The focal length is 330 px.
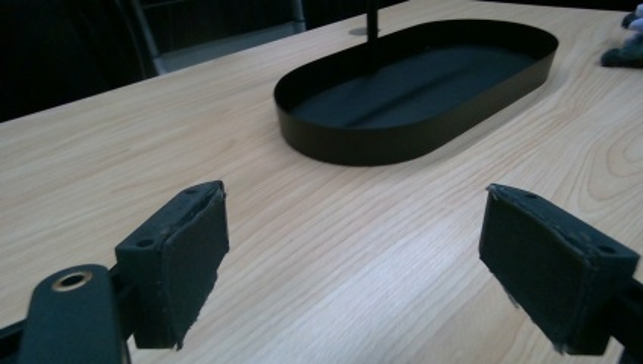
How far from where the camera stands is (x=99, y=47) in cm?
146.0

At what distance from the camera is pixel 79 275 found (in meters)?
0.062

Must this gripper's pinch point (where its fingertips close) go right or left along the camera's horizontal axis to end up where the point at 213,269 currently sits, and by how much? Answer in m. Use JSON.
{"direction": "left", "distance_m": 0.038}

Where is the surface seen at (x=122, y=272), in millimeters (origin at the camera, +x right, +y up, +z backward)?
(-39, -18, -64)

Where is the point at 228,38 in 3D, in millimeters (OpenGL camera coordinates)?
(-495, 760, -1734)

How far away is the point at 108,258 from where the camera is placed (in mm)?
188

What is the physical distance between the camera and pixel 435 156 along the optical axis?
234 mm

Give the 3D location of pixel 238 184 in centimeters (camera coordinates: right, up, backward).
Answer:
(-5.9, -0.1, -23.3)

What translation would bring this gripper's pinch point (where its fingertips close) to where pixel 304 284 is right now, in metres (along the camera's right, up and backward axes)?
(-0.018, -0.043, -0.049)

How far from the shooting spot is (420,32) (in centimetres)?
39.2

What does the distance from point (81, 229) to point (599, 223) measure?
305mm

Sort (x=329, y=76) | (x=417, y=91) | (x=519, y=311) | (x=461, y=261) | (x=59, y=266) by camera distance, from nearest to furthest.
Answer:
1. (x=519, y=311)
2. (x=461, y=261)
3. (x=59, y=266)
4. (x=417, y=91)
5. (x=329, y=76)

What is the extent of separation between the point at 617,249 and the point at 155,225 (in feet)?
0.303

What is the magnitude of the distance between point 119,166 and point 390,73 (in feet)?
0.911

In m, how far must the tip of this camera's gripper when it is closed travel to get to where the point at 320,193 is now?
0.102

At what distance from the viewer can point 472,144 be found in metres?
0.240

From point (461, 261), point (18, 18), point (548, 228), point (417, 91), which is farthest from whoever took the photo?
point (18, 18)

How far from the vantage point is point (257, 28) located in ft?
5.896

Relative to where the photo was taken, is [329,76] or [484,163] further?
[329,76]

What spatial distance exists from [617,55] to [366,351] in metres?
0.374

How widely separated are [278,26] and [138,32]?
2.341 ft

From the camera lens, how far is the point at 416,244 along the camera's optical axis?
174mm

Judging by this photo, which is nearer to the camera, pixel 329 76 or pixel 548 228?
pixel 548 228

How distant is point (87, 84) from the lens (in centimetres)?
132.2

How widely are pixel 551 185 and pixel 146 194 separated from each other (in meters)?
0.267

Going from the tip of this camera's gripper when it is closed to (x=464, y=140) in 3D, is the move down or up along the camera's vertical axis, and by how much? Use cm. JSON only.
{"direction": "up", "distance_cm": 3.9}

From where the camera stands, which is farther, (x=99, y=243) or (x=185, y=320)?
(x=99, y=243)
